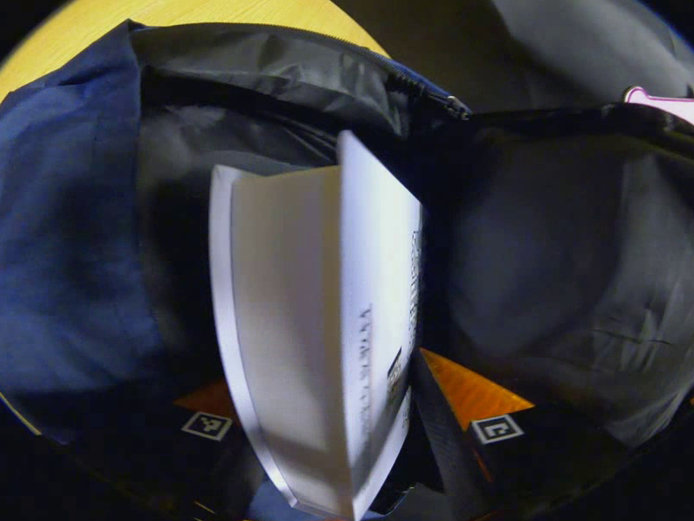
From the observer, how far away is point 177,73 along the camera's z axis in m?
0.067

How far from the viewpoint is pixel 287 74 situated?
0.093 metres

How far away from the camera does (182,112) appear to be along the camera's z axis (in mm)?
85

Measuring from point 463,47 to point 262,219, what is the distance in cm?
40.9

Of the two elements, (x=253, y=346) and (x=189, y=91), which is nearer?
(x=253, y=346)

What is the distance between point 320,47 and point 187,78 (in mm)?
64

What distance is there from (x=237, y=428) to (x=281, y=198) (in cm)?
7.4

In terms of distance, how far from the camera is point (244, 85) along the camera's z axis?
8.9 cm

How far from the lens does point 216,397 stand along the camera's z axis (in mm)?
80

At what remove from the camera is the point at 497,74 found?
271mm

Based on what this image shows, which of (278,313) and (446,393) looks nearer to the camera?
(278,313)

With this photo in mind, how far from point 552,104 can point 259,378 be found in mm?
534

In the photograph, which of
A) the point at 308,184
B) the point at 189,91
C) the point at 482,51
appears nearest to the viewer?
the point at 308,184

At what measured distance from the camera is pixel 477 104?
36.5 cm

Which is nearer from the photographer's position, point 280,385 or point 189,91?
point 280,385

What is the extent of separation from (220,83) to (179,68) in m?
0.022

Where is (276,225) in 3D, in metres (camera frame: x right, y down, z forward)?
(-0.014, -0.008, 0.053)

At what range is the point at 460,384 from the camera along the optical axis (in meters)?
0.094

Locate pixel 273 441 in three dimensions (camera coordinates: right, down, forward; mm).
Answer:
(-23, 63, 64)

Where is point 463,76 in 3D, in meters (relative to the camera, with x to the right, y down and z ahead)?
(0.176, -0.322, 0.303)

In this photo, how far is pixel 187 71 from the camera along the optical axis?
6.9 centimetres

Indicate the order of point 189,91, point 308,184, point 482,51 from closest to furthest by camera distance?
point 308,184 < point 189,91 < point 482,51

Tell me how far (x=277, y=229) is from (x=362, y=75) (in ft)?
0.380
